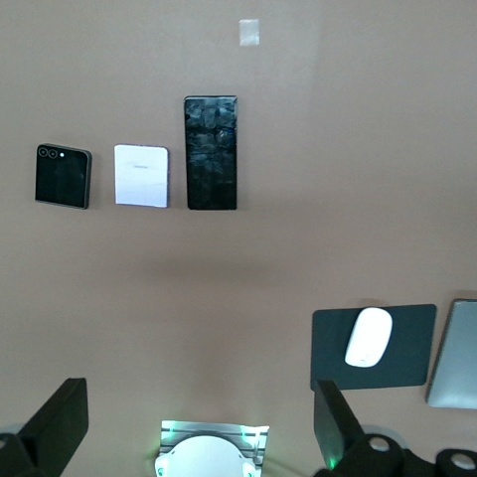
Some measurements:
Suppose a grasp at the current spot misses the lilac phone at <142, 176>. Seen from the camera, which side of the empty grasp is the lilac phone at <142, 176> on, right or left?
1) right
2) left
2) left
Going by the picture, should the lilac phone at <142, 176> be shifted right or left to make it more off-centre?
1) right
2) left
2) left
